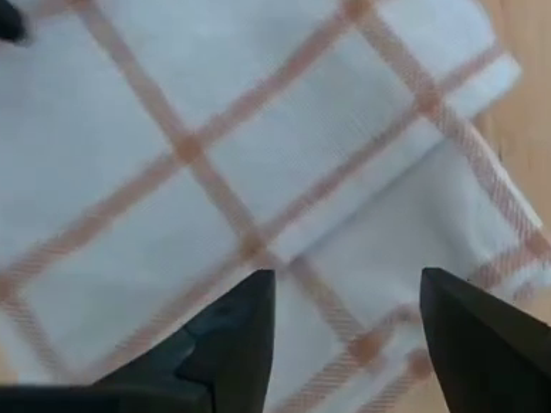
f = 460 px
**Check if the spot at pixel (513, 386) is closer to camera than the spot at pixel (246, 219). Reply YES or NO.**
YES

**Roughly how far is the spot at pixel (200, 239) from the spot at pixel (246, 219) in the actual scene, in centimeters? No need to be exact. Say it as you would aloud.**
two centimetres

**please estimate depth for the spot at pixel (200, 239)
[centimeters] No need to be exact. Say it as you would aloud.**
seventeen centimetres

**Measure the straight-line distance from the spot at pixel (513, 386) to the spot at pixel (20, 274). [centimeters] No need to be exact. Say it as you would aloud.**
sixteen centimetres

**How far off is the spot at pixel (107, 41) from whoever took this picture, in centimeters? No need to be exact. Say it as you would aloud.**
eighteen centimetres

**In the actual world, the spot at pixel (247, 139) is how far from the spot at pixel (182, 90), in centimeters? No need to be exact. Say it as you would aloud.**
three centimetres

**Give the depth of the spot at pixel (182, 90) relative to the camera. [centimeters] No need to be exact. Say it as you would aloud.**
eighteen centimetres

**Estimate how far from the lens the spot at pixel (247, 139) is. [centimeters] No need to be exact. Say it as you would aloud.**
seventeen centimetres

